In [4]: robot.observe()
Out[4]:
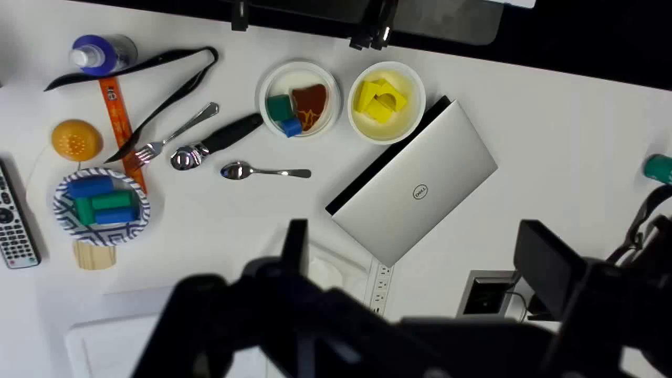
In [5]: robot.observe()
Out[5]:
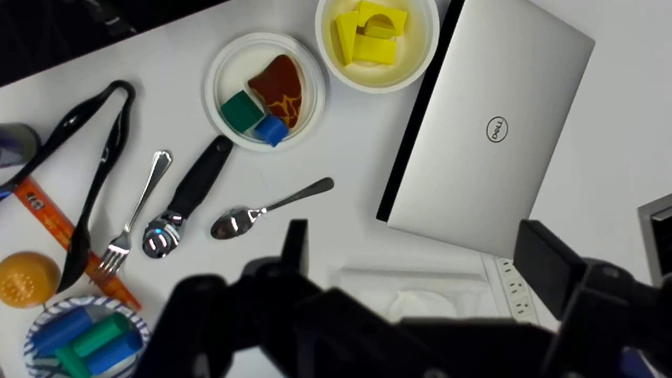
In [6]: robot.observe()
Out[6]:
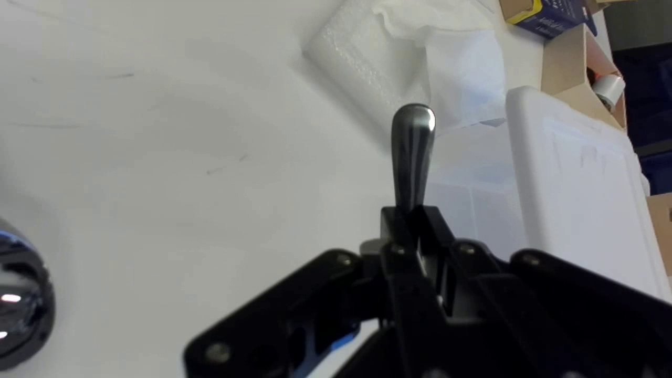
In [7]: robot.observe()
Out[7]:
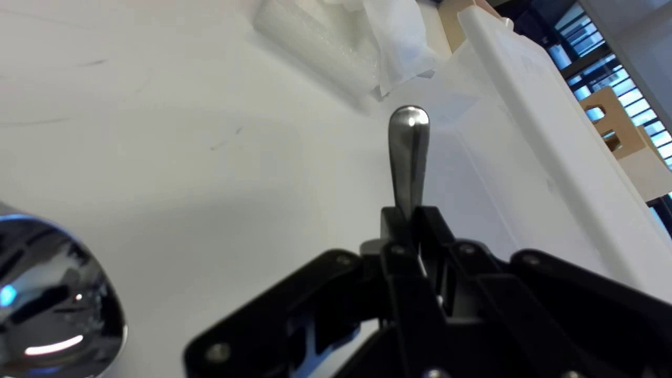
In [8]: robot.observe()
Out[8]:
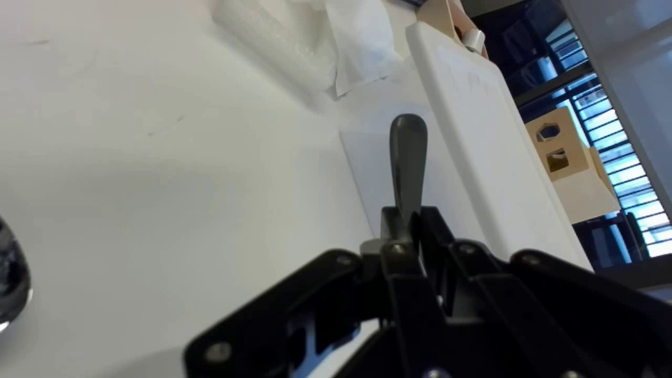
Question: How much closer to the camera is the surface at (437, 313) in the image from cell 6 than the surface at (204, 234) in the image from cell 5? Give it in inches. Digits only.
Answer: 17.4

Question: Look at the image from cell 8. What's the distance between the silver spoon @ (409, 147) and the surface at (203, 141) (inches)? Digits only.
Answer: 6.3

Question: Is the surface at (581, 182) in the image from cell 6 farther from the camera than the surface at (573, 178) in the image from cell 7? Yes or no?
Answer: Yes.

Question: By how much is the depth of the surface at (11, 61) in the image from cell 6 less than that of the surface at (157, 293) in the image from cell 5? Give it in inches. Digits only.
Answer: 13.4

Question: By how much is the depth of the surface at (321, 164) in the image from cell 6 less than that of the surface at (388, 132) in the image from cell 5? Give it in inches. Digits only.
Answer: 9.7

